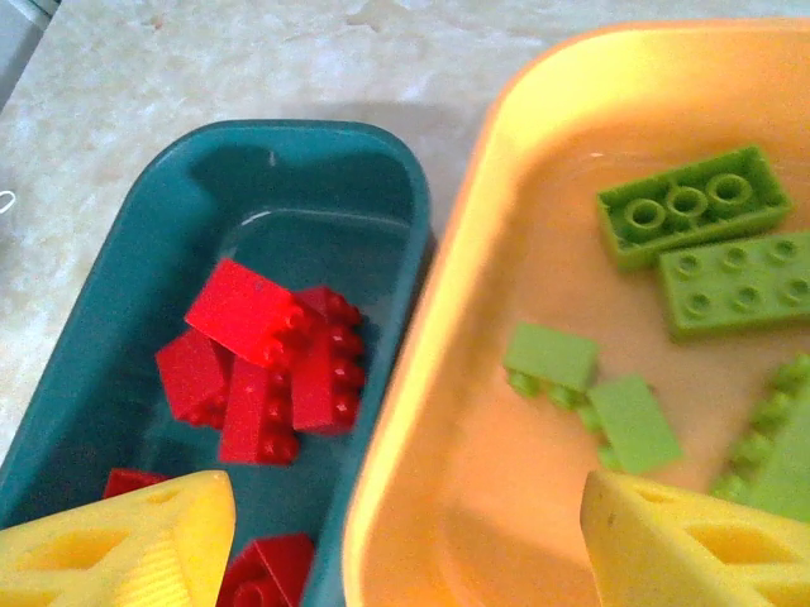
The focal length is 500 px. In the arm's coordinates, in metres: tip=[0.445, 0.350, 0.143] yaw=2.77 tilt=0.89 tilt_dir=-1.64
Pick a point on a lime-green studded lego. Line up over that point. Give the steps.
Lime-green studded lego: pixel (552, 361)
Going straight down, the gripper lands at: (513, 503)
Offset right in the image ≈ 0.023 m
Offset up in the image ≈ 0.050 m
Image right, in the arm's axes = (cos(yaw), sin(yaw)) = (cos(2.77), sin(2.77)) = (-0.932, 0.363)
Image up, in the arm's axes = (-sin(yaw), cos(yaw)) = (-0.363, -0.932)
Move = offset right × image right + offset up × image up = 0.023 × (-0.932, 0.363) + 0.050 × (-0.363, -0.932) = (-0.040, -0.038) m
Goal = tip + move = (0.445, 0.350) + (-0.040, -0.038) = (0.405, 0.312) m
Distance to move = √((-0.040)² + (-0.038)²) = 0.055 m
Lined up to begin with (within 0.02 m)? 0.055 ≥ 0.02, so no
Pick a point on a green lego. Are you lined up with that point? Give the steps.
Green lego: pixel (727, 196)
Going straight down, the gripper lands at: (513, 503)
Offset right in the image ≈ 0.099 m
Offset up in the image ≈ 0.114 m
Image right, in the arm's axes = (cos(yaw), sin(yaw)) = (cos(2.77), sin(2.77)) = (-0.932, 0.363)
Image up, in the arm's axes = (-sin(yaw), cos(yaw)) = (-0.363, -0.932)
Move = offset right × image right + offset up × image up = 0.099 × (-0.932, 0.363) + 0.114 × (-0.363, -0.932) = (-0.134, -0.070) m
Goal = tip + move = (0.445, 0.350) + (-0.134, -0.070) = (0.311, 0.280) m
Distance to move = √((-0.134)² + (-0.070)²) = 0.151 m
Lined up (within 0.02 m)? 0.151 ≥ 0.02, so no
